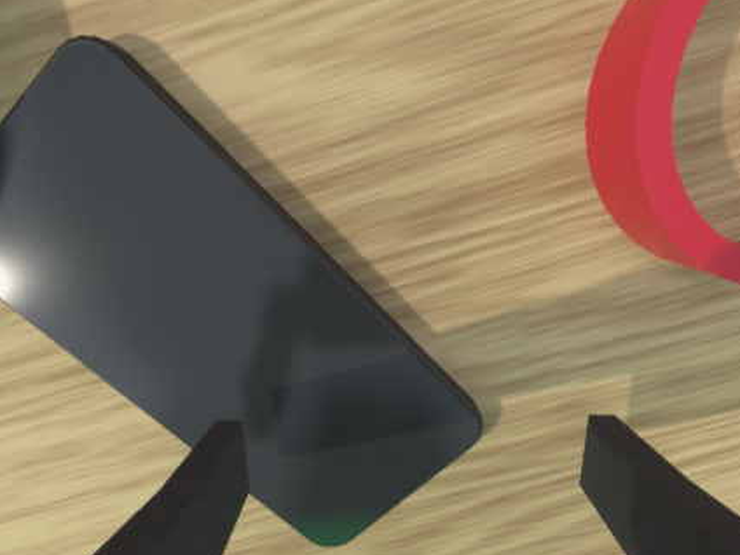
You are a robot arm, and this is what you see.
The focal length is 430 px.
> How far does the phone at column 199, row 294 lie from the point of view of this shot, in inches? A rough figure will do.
5
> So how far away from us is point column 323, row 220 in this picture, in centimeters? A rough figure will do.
12
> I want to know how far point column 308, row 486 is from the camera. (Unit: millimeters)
137
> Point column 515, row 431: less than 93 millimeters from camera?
Nope
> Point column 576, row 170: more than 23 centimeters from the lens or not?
Nope
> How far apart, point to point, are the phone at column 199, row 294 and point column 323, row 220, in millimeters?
40
